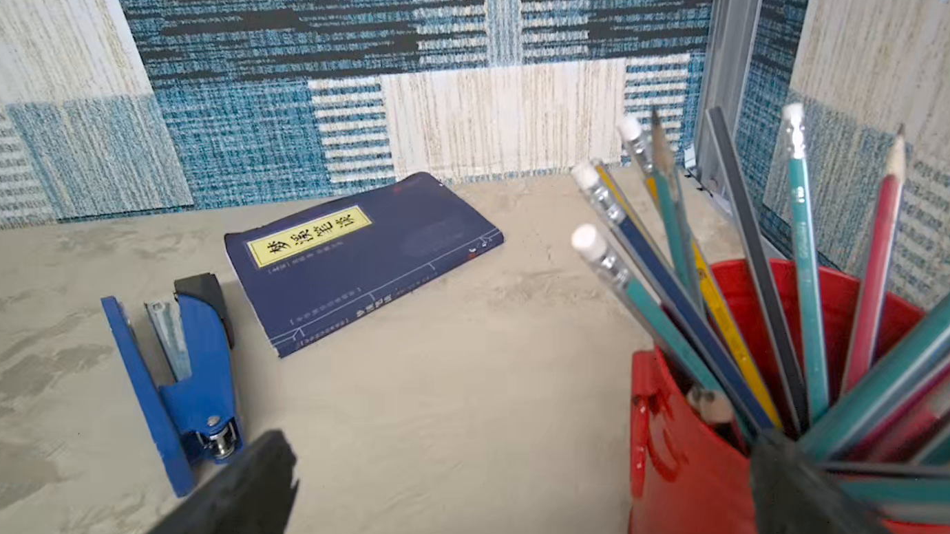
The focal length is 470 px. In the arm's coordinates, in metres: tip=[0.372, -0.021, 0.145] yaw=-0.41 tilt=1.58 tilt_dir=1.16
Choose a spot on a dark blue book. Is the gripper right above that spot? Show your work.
Dark blue book: at (362, 265)
Spot straight below the gripper: below the picture
Gap right in the picture ≈ -0.125 m
Gap up in the picture ≈ 0.242 m
Picture right, in the arm's axes = (cos(yaw), sin(yaw)) = (cos(-0.41), sin(-0.41)) = (0.917, -0.399)
Picture up, in the arm's axes = (-sin(yaw), cos(yaw)) = (0.399, 0.917)
Move = gap right × picture right + gap up × picture up = -0.125 × (0.917, -0.399) + 0.242 × (0.399, 0.917) = (-0.018, 0.272) m
Target = tip + move = (0.372, -0.021) + (-0.018, 0.272) = (0.354, 0.251) m
Distance to move = √((-0.018)² + 0.272²) = 0.273 m
Lined up (within 0.02 m)? 0.273 ≥ 0.02, so no
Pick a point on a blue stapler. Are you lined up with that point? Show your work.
Blue stapler: at (183, 372)
Spot straight below the gripper: below the picture
Gap right in the picture ≈ -0.191 m
Gap up in the picture ≈ 0.133 m
Picture right, in the arm's axes = (cos(yaw), sin(yaw)) = (cos(-0.41), sin(-0.41)) = (0.917, -0.399)
Picture up, in the arm's axes = (-sin(yaw), cos(yaw)) = (0.399, 0.917)
Move = gap right × picture right + gap up × picture up = -0.191 × (0.917, -0.399) + 0.133 × (0.399, 0.917) = (-0.122, 0.198) m
Target = tip + move = (0.372, -0.021) + (-0.122, 0.198) = (0.250, 0.177) m
Distance to move = √((-0.122)² + 0.198²) = 0.233 m
Lined up (within 0.02 m)? 0.233 ≥ 0.02, so no
